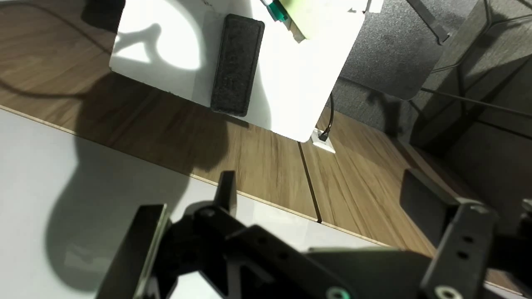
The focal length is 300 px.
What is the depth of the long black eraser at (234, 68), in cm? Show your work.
Real size ~ 12.6 cm
Edge pixels: (226, 112), (245, 17)
Apparent size = sqrt((245 - 226)**2 + (112 - 17)**2) = 97 px
Depth = focal length * real size / apparent size = 300 * 12.6 / 97 = 39.0 cm
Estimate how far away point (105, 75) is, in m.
0.740
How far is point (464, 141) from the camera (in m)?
1.375
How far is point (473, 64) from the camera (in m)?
1.239
